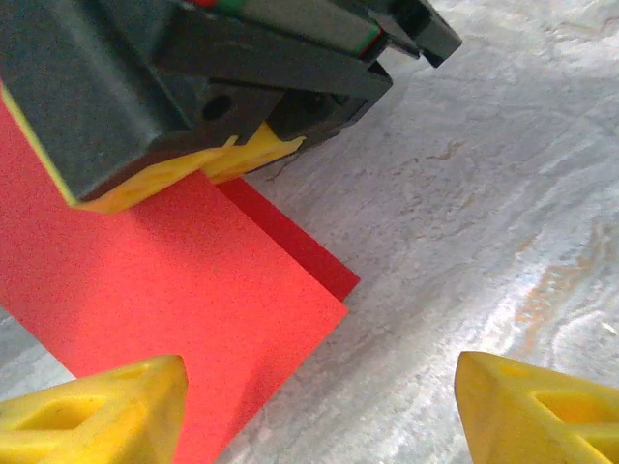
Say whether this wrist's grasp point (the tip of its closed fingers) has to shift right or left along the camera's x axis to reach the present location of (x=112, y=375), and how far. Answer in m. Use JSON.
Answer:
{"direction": "left", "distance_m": 0.043}

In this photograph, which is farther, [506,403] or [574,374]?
[574,374]

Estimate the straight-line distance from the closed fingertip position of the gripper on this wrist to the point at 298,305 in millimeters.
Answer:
21

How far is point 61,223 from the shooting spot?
0.447 feet

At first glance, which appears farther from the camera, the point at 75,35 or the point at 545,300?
the point at 545,300

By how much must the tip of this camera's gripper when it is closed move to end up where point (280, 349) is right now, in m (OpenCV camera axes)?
(-0.011, -0.001, 0.017)

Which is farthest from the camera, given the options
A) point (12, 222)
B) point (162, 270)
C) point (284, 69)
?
point (12, 222)

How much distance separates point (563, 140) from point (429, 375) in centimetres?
10.9

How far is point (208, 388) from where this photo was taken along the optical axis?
118 millimetres

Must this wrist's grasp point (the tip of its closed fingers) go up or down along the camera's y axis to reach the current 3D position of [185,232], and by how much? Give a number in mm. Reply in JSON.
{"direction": "up", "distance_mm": 35}

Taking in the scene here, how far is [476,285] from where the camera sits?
14.6 centimetres

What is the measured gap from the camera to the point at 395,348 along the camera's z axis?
144 millimetres

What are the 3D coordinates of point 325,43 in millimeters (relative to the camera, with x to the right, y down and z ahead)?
(2, -31, 62)

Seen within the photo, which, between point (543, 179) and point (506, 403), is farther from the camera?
point (543, 179)

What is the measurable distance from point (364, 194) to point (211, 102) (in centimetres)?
9.3

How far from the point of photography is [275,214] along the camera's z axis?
5.81 inches

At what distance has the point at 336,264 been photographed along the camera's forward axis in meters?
0.146

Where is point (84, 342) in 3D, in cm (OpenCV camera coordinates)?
(-8.1, 3.9, 13.3)

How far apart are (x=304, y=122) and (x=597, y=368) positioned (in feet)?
0.470

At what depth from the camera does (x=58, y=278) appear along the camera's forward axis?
0.136m

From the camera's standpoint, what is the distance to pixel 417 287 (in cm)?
14.7

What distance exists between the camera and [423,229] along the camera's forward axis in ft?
0.489

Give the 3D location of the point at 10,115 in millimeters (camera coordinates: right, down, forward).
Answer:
(-118, -45, 145)

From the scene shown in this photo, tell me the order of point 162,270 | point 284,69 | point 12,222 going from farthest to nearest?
point 12,222 > point 162,270 > point 284,69

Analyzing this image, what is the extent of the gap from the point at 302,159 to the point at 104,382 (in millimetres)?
105

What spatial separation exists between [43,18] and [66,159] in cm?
2.6

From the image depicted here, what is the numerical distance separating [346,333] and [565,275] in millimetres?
88
